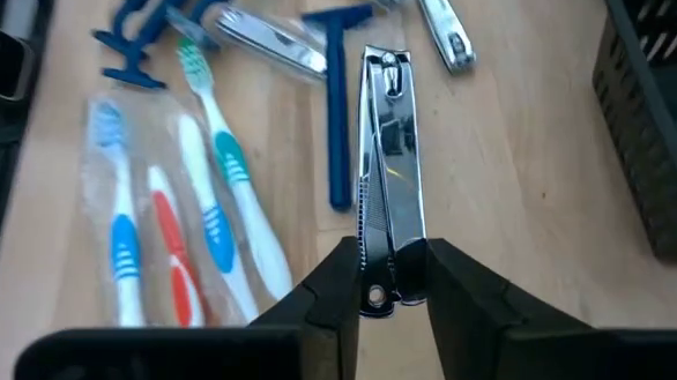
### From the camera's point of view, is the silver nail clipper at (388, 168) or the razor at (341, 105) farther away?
The razor

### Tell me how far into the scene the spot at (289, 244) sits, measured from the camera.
Approximately 17.5 cm

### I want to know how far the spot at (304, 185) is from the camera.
Approximately 18.2 cm

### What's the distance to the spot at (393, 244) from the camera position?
Approximately 9.4 cm

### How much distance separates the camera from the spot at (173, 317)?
Approximately 17.2 cm

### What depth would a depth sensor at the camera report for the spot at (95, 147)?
Approximately 21.4 cm

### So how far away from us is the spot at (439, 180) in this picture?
Approximately 16.8 cm

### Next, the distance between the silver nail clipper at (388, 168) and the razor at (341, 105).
Approximately 9.3 cm

